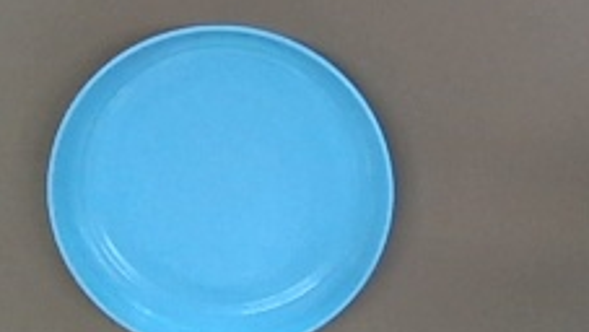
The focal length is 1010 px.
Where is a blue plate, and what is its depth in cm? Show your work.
Pixel: (216, 167)
Edges: (48, 190), (393, 190)
Size in pixels = 393 − 48 = 345 px
Actual size ≈ 20.3 cm
Distance = focal length × actual size / size in pixels = 1010 × 20.3 / 345 = 59.4 cm
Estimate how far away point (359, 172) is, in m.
0.59
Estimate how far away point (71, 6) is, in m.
0.58
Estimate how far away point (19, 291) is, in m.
0.61
